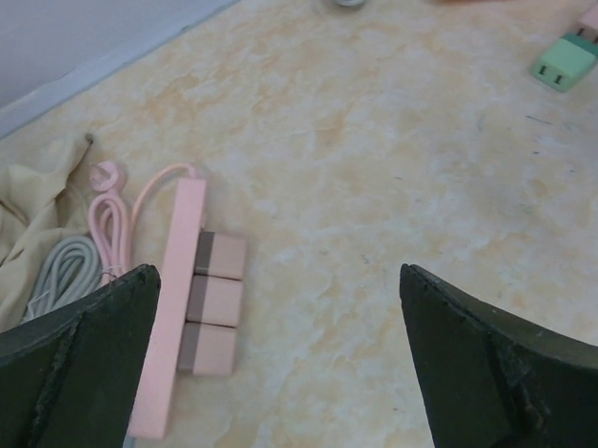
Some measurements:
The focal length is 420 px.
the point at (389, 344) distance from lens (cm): 35.3
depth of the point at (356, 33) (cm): 50.0
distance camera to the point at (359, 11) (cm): 51.4
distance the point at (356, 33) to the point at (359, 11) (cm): 3.7
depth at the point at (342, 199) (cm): 41.3
